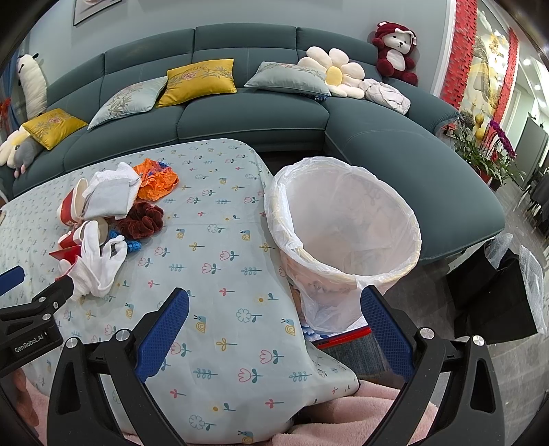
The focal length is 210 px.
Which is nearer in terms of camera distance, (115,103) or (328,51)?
(115,103)

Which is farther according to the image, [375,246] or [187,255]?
[375,246]

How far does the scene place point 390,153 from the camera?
1.981ft

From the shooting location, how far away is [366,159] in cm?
65.2

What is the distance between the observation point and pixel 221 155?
1.440 feet

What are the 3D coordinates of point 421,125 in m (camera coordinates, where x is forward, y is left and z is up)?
(1.043, -0.968, 0.706)

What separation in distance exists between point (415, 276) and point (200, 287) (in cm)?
89.9

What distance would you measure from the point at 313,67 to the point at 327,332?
1442 mm

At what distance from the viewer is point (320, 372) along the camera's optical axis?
204mm

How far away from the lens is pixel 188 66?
0.91 metres

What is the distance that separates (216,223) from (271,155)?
103.2 centimetres

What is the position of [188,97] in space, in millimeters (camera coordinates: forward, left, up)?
(857, 439, 672)

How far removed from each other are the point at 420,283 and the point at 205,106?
124.6cm

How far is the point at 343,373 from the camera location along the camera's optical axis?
9.74 inches

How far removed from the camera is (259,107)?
0.83 m

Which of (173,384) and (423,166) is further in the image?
(423,166)

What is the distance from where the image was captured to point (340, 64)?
1.10 metres
